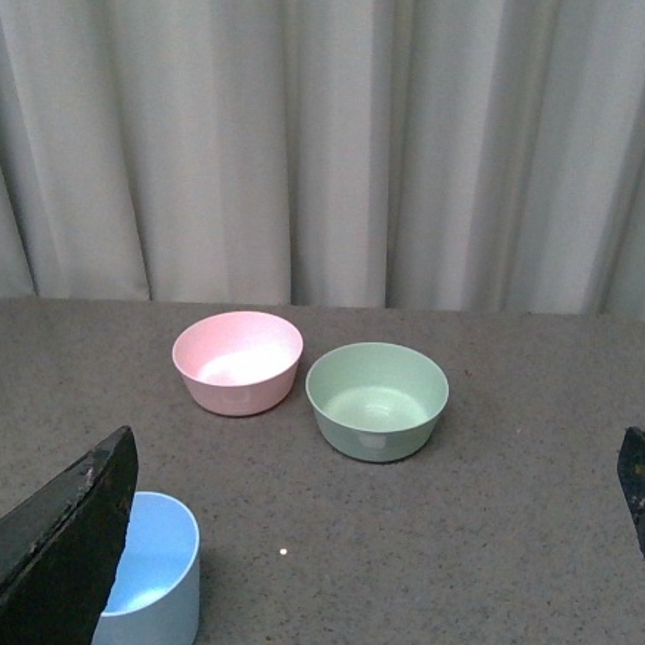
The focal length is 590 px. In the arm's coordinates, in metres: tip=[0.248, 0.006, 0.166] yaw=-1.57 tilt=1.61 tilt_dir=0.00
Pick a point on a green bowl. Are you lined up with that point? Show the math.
Green bowl: at (378, 396)
Spot straight below the gripper: below the picture
Offset right in the picture ≈ 0.039 m
Offset up in the picture ≈ 0.366 m
Picture right, in the arm's axes = (cos(yaw), sin(yaw)) = (cos(-1.57), sin(-1.57)) = (0.001, -1.000)
Picture up, in the arm's axes = (-sin(yaw), cos(yaw)) = (1.000, 0.001)
Move = offset right · picture right + offset up · picture up = 0.039 · (0.001, -1.000) + 0.366 · (1.000, 0.001) = (0.366, -0.039) m
Goal = tip + move = (0.248, 0.006) + (0.366, -0.039) = (0.614, -0.033) m
Length of the move = √(0.366² + (-0.039)²) = 0.368 m
Lined up (within 0.02 m)? 0.368 ≥ 0.02, so no
